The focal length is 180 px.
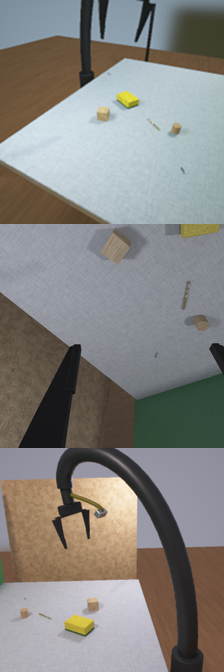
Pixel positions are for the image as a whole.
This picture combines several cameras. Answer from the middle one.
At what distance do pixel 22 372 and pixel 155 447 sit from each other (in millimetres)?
510

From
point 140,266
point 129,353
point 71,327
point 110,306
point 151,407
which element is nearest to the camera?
point 140,266

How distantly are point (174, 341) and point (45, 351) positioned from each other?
0.511m

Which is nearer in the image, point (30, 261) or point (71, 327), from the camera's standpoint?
point (30, 261)

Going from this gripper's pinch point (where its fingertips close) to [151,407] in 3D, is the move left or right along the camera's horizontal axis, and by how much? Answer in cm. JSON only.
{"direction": "right", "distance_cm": 12.4}

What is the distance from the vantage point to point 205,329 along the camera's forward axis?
1.412ft

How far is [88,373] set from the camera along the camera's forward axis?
860 millimetres

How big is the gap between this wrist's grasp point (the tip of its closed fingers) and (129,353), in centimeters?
42.6

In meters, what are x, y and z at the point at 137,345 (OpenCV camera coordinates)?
(0.079, 0.030, 0.538)

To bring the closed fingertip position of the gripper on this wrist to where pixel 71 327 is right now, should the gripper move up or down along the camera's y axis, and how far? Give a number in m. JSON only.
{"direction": "up", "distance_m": 0.035}

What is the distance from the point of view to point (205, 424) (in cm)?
50.7

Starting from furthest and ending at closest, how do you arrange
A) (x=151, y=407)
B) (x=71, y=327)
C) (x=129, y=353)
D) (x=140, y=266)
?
(x=151, y=407) > (x=129, y=353) > (x=71, y=327) > (x=140, y=266)

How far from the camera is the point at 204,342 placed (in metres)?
0.499

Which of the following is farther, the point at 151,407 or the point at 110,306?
the point at 151,407

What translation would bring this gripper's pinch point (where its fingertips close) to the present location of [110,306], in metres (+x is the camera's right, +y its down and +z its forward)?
(-0.032, -0.087, 0.316)

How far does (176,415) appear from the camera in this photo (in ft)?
1.908

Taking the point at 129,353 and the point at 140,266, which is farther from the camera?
the point at 129,353

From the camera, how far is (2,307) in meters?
0.670

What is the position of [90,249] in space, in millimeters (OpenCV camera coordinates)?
(-46, -185, 374)

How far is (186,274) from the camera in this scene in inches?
15.07

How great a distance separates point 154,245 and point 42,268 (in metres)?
0.259

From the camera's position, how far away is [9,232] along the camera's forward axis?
14.66 inches

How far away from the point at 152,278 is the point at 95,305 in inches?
6.30

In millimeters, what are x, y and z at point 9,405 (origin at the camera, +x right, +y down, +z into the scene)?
(-316, 214, 539)

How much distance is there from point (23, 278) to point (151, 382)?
0.527m

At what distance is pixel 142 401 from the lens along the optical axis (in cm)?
71.2

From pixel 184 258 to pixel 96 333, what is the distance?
0.974ft
